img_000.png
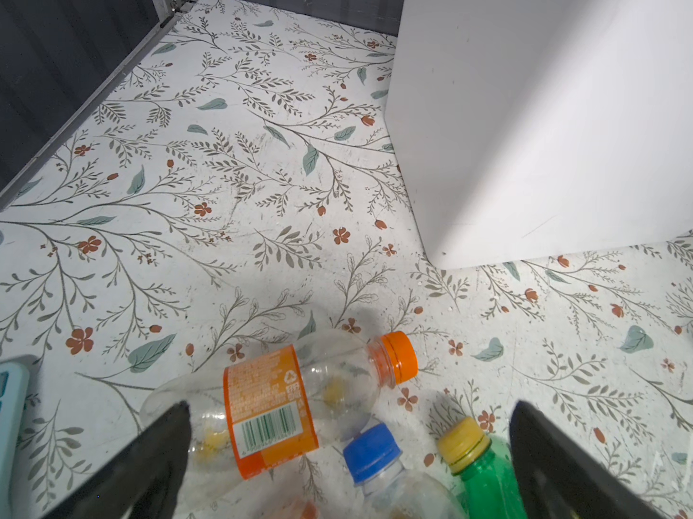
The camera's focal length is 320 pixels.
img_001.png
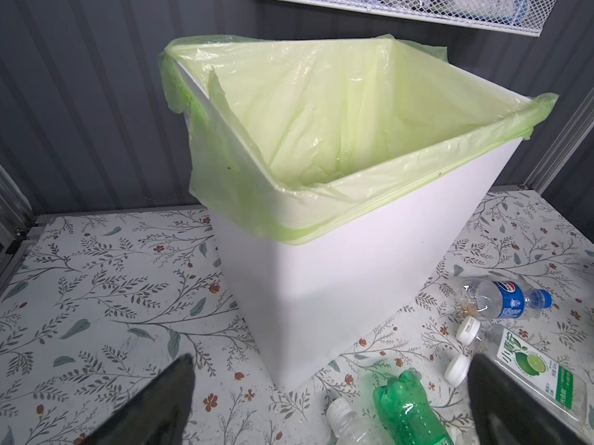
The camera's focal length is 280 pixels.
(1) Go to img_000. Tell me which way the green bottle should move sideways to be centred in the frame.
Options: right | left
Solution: left
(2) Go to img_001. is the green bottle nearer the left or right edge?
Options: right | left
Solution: right
